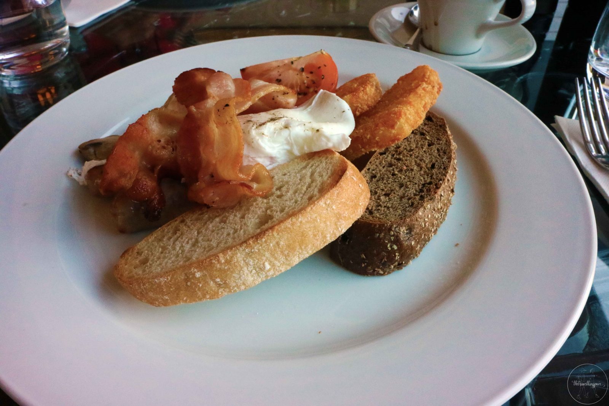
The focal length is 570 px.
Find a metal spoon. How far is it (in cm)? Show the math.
Position in the image: (417, 32)
Edges: (412, 49), (415, 4)
Span in pixels = √((415 - 412)² + (49 - 4)²) = 45 px
Actual span ≈ 3.8 cm
Depth = focal length × actual span / span in pixels = 570 × 3.8 / 45 = 48.1 cm
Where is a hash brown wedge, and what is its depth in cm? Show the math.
Position in the image: (395, 112)
Edges: (346, 158), (437, 74)
Span in pixels = √((437 - 346)² + (158 - 74)²) = 124 px
Actual span ≈ 6.7 cm
Depth = focal length × actual span / span in pixels = 570 × 6.7 / 124 = 30.8 cm
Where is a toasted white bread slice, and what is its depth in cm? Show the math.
Position in the image: (247, 235)
Edges: (126, 288), (364, 180)
Span in pixels = √((364 - 126)² + (288 - 180)²) = 261 px
Actual span ≈ 12.1 cm
Depth = focal length × actual span / span in pixels = 570 × 12.1 / 261 = 26.4 cm
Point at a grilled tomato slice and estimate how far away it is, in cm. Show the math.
Position in the image: (298, 74)
Edges: (241, 72), (337, 75)
Span in pixels = √((337 - 241)² + (75 - 72)²) = 96 px
Actual span ≈ 5.7 cm
Depth = focal length × actual span / span in pixels = 570 × 5.7 / 96 = 33.8 cm
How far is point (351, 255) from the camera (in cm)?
27.4
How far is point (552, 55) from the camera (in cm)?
45.4
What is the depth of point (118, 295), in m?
0.266
